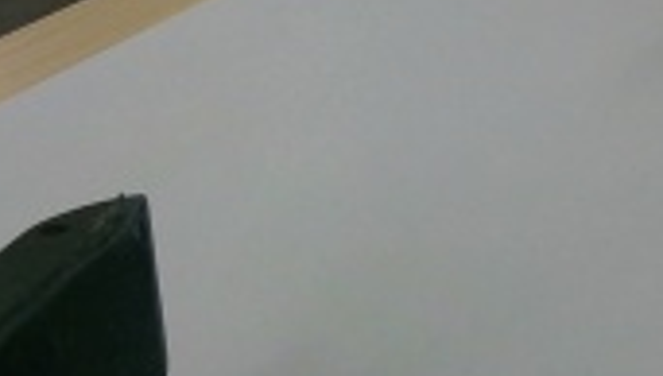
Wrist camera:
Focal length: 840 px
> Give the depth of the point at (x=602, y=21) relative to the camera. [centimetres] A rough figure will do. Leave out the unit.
35
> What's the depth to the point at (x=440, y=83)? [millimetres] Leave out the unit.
340
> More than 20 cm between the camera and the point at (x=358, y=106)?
Yes.
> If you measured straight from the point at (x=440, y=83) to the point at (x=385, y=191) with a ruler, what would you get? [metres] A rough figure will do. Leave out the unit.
0.06
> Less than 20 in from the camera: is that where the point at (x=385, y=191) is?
Yes.
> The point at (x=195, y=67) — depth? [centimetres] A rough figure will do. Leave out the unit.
38
